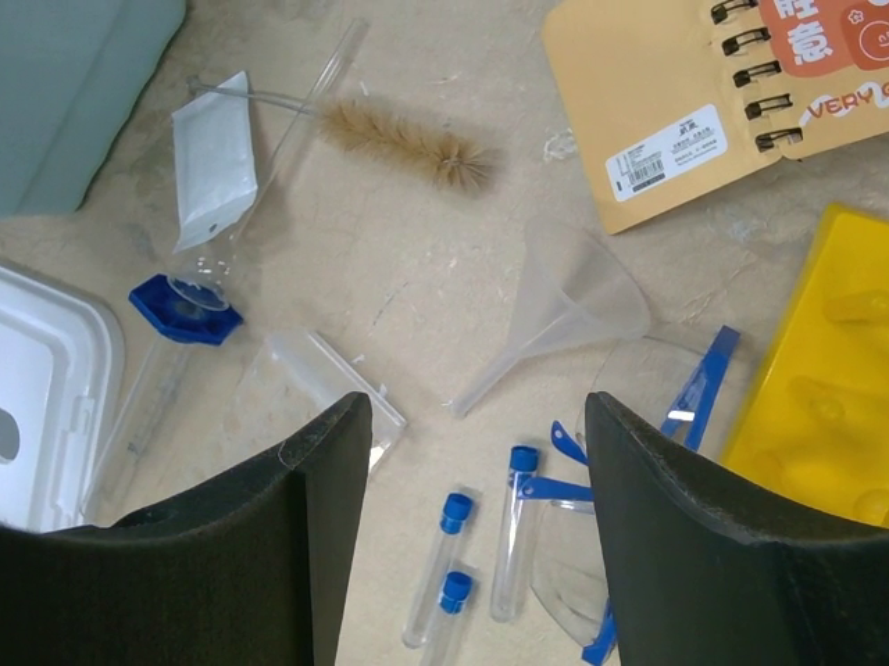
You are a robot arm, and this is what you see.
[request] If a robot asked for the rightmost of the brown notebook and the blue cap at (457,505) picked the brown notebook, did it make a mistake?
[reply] No.
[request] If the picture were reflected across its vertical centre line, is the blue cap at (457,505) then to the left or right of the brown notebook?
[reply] Right.
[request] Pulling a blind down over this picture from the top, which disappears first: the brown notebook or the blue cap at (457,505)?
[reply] The brown notebook.
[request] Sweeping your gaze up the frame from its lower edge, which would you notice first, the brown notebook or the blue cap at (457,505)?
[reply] The blue cap.
